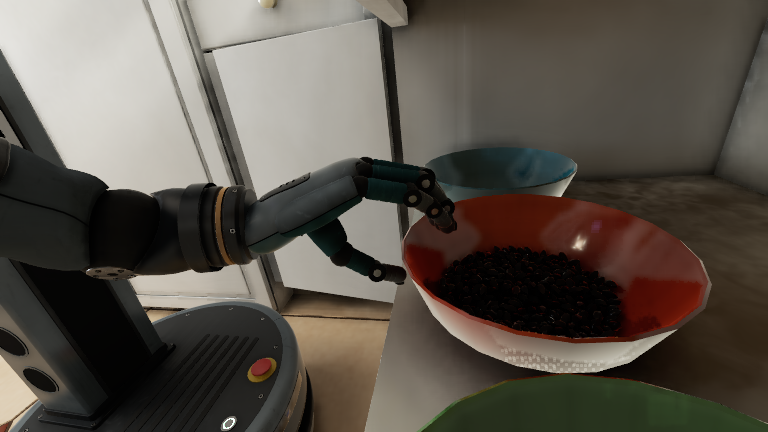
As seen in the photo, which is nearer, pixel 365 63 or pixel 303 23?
pixel 365 63

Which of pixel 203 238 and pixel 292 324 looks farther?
pixel 292 324

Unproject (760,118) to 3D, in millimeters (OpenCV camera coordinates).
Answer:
(561, -145, 456)

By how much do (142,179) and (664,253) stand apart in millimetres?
1065

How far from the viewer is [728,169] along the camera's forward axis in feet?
1.676

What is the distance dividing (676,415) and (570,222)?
220mm

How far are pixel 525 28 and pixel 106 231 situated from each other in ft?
1.963

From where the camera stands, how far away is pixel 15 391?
0.818 m

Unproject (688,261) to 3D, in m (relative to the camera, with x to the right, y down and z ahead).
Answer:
(0.219, 0.033, 0.221)

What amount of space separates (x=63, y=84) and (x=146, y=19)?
0.315 meters

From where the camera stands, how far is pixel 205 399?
0.483 meters

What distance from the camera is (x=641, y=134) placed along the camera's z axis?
534 millimetres

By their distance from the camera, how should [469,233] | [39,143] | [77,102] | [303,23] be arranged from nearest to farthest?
[469,233]
[39,143]
[303,23]
[77,102]

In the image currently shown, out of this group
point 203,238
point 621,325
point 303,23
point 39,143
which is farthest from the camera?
point 303,23

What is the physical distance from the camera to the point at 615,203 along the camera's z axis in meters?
0.482

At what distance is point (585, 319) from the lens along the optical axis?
24.7cm

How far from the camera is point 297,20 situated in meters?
0.626

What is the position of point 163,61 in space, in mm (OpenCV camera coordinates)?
(-490, -343, 680)

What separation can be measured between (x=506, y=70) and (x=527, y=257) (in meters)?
0.362

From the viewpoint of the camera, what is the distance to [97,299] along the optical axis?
0.471 metres

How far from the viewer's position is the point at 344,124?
2.065 feet

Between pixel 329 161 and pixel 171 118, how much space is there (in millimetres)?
410
